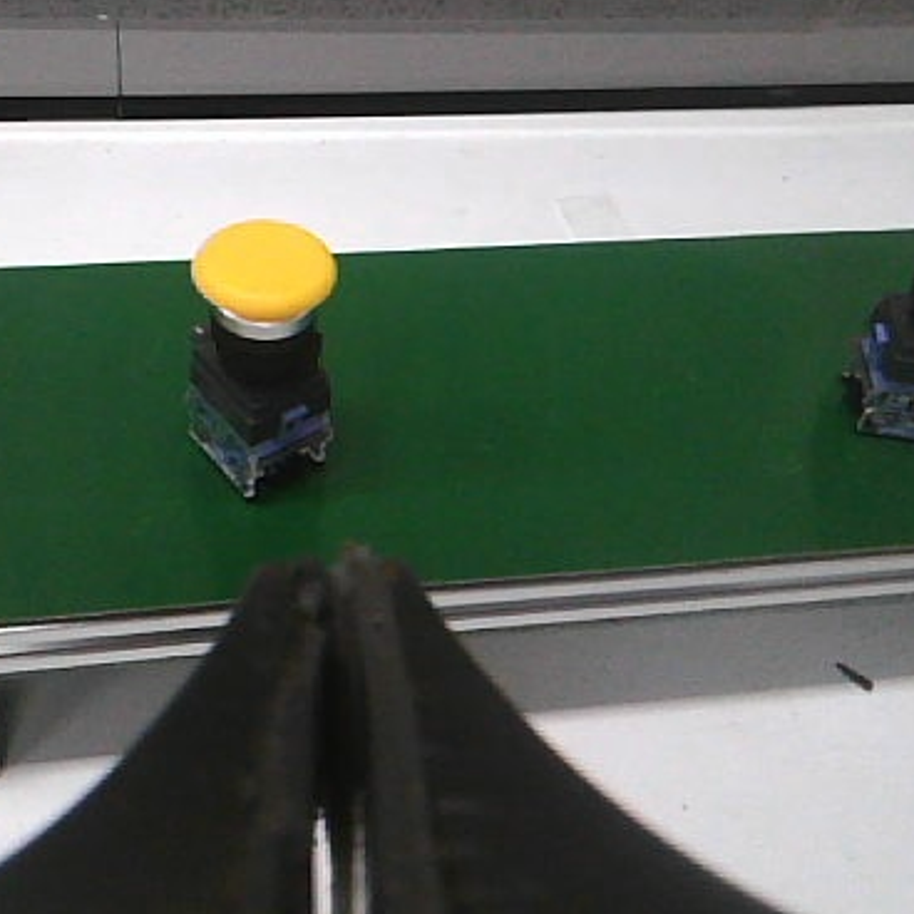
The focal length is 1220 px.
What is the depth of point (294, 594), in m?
0.10
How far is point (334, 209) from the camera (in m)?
0.59
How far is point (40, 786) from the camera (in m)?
0.37
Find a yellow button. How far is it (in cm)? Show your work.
Position in the image: (266, 269)
Edge pixels: (192, 270), (334, 270)
Size in the image = 334 - 192 = 142 px
True size ~ 3.8 cm
Depth = focal length * true size / size in the image = 1220 * 3.8 / 142 = 32.6 cm
